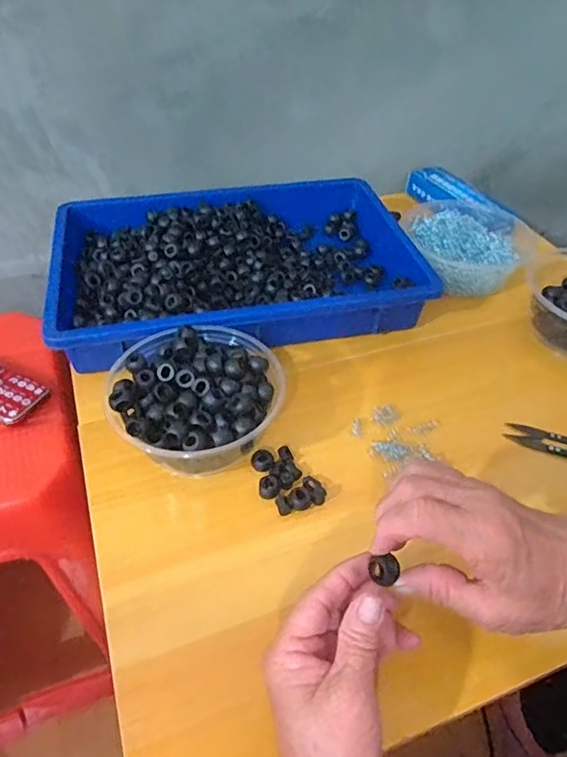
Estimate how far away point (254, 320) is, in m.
0.539
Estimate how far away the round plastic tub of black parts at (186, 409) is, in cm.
42.5
